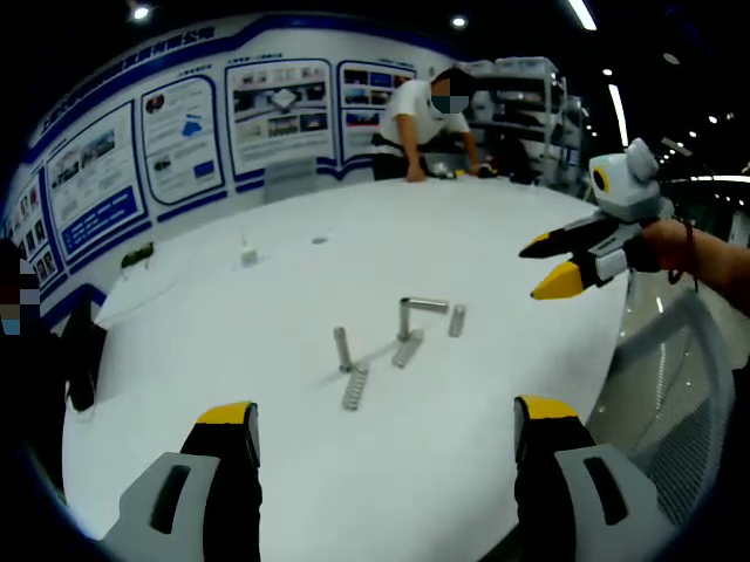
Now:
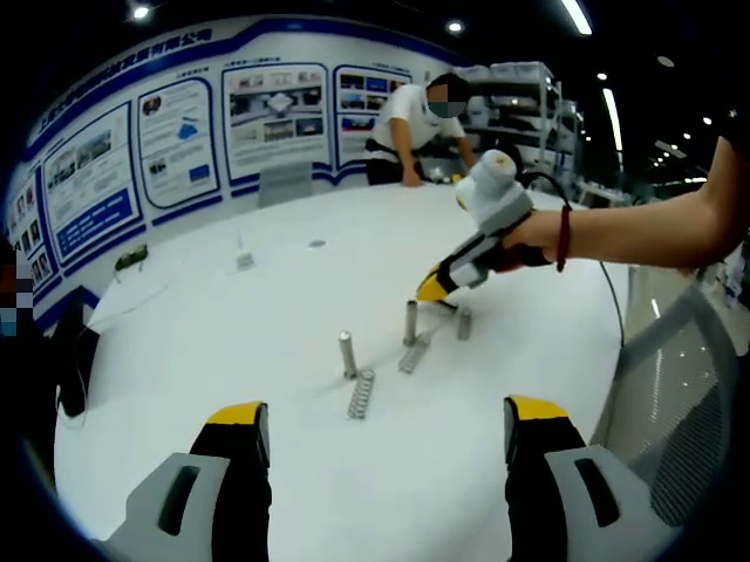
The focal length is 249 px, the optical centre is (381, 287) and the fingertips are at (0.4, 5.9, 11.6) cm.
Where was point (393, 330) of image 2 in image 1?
[388, 325]
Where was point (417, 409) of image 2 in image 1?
[408, 402]
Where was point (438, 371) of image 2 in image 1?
[431, 366]
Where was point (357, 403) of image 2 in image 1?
[351, 396]
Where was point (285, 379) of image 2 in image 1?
[283, 373]
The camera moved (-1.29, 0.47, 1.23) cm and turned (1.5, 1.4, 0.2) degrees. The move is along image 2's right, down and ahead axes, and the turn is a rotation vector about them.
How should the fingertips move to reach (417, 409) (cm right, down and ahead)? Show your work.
Match in image 1: (408, 402)
Lens distortion: too large to triangulate
Depth ≈ 21.3 cm
Right of the camera ≈ 3.4 cm
Down from the camera ≈ 11.5 cm
From the fingertips = (right, down, depth) − fingertips = (3.4, 11.5, 21.3) − (0.4, 5.9, 11.6) = (3.0, 5.6, 9.7) cm
Would closing now pinch that exact spot? no
